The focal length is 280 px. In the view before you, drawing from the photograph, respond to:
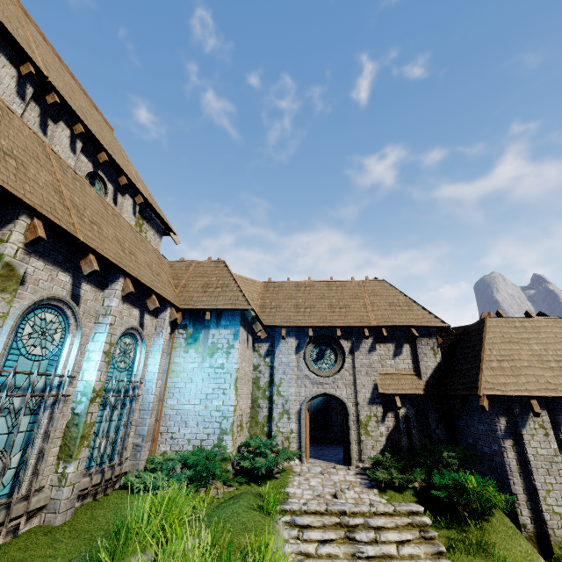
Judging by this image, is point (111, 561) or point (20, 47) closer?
point (111, 561)

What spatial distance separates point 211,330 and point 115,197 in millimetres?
7699

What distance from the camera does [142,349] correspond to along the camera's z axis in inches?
384

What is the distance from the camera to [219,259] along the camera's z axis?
48.8 ft

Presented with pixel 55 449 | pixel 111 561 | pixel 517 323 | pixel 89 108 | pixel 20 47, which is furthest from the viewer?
pixel 89 108

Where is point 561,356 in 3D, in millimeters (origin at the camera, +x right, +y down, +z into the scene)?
(10367, 2807, 10383)

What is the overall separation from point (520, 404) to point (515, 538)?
375 centimetres

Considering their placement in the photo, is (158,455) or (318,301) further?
(318,301)

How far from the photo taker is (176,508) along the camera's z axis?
5.78 meters

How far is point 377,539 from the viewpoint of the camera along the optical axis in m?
7.73

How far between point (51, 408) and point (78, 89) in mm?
15467

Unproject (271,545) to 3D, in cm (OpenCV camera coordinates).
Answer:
(-20, 566, 600)

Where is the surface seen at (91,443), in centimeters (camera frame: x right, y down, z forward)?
(-510, 439, 757)

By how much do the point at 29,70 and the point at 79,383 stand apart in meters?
9.14

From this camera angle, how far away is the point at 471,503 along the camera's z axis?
824cm

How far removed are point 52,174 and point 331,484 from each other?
1293 cm

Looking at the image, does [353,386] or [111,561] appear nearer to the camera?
[111,561]

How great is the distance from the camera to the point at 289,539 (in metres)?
7.65

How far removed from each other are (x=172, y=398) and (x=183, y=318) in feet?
10.3

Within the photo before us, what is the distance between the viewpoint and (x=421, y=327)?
1330 cm

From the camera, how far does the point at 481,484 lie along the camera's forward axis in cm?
859

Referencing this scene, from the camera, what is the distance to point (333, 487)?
32.3 feet

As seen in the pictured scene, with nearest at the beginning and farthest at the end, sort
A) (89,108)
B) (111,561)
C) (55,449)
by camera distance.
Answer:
(111,561)
(55,449)
(89,108)
